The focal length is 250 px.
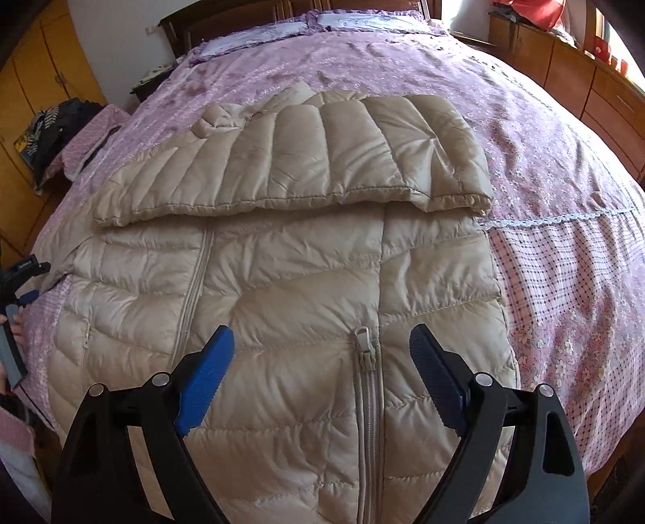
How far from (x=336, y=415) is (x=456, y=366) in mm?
70

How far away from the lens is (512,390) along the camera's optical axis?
0.06m

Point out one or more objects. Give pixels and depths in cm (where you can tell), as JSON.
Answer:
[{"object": "pink floral bedspread", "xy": [544, 133]}, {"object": "bed", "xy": [564, 169]}, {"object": "jacket", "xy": [282, 290], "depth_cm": 15.3}, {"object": "zipper", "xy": [367, 355], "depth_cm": 12.6}]

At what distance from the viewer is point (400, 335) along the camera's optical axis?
0.13m

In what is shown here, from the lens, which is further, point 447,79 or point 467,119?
point 447,79

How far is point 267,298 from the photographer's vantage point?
0.496 feet

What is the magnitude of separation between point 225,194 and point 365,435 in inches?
7.44

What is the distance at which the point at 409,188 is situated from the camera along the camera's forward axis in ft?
0.50

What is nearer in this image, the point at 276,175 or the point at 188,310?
the point at 188,310

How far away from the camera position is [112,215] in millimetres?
201

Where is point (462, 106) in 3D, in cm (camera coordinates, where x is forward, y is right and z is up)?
(28.3, 22.0, 24.5)

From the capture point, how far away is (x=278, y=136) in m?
0.20

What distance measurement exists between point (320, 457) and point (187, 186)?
22.3cm

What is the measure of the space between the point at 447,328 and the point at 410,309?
24 mm

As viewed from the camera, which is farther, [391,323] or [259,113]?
[259,113]

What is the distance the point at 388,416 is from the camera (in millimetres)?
107

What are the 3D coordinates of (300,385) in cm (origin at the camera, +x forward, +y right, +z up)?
(12.1, -1.1, -6.3)

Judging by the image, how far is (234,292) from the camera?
0.16 m
